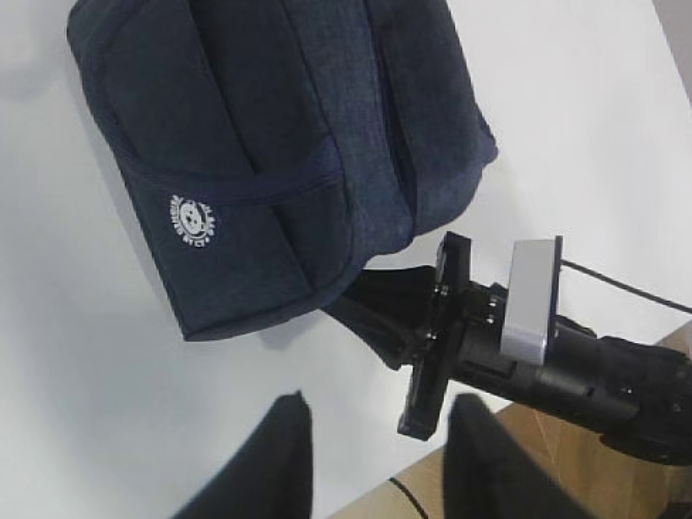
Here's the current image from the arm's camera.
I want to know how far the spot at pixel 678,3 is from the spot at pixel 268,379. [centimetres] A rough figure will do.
Around 94 cm, point to point.
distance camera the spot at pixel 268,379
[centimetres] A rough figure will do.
Roughly 48 cm from the viewpoint.
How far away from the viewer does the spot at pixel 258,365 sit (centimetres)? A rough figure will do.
The depth is 48 cm.
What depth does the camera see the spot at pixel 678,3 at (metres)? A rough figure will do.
Looks like 1.07 m.
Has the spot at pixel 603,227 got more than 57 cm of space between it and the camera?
Yes.
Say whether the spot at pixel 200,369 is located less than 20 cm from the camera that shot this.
No.
